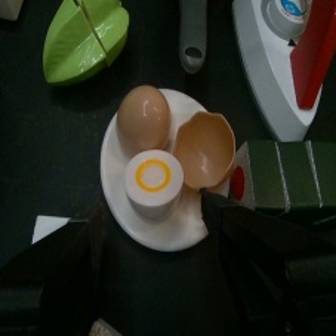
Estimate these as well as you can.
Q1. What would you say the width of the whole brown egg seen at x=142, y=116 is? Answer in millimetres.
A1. 37 millimeters

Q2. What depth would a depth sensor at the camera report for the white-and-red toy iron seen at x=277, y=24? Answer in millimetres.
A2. 204 millimeters

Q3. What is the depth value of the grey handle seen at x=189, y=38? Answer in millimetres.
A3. 175 millimeters

